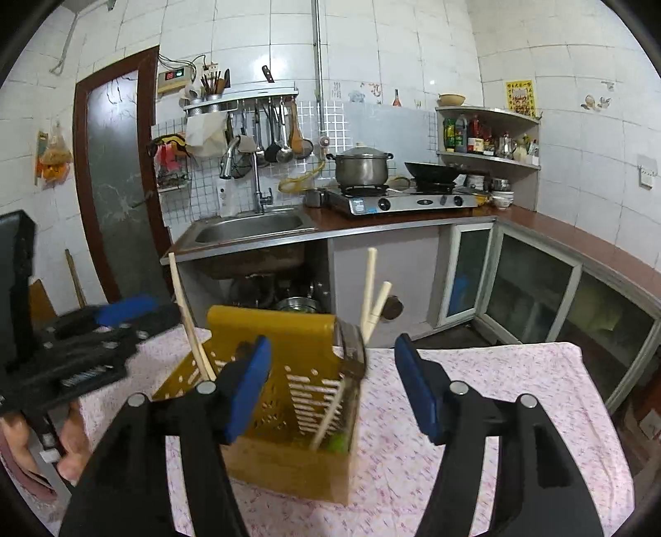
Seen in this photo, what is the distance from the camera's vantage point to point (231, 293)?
144.8 centimetres

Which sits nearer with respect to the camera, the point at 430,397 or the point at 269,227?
the point at 430,397

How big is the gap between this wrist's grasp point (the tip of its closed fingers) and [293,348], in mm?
64

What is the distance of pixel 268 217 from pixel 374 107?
3.005 ft

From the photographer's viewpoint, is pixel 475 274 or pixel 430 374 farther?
pixel 475 274

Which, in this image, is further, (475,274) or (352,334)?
(475,274)

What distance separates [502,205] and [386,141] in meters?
0.850

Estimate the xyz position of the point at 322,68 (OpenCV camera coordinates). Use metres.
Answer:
(-0.050, -1.128, 1.087)

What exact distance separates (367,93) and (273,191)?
2.659ft

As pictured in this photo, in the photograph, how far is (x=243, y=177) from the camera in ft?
4.044

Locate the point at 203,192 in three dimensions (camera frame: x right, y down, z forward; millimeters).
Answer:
(-688, -427, 1209)

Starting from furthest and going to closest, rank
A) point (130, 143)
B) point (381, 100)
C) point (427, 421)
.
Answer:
point (381, 100), point (130, 143), point (427, 421)

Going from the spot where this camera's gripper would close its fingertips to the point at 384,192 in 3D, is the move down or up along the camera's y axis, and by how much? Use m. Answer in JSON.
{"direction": "up", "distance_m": 0.385}

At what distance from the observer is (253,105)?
3.436 feet

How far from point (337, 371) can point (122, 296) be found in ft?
5.898

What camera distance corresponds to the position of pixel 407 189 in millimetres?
1236

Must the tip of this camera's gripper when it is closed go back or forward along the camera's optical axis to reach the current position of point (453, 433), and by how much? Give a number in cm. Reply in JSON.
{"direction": "back", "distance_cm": 7.3}

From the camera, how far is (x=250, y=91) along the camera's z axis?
98.6 cm

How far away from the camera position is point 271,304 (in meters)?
1.237

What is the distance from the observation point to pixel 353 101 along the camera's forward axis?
122.4 centimetres

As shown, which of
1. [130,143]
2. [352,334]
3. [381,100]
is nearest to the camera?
[352,334]

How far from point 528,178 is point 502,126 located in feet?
1.307

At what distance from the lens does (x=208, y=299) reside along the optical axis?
1.091 m

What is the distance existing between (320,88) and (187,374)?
144.1 cm

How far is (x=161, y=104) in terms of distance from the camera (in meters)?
0.920

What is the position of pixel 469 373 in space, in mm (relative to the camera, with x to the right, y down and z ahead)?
(191, 141, 295)

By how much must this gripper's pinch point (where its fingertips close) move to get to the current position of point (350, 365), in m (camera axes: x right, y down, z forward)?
(0.012, 0.026, 0.031)
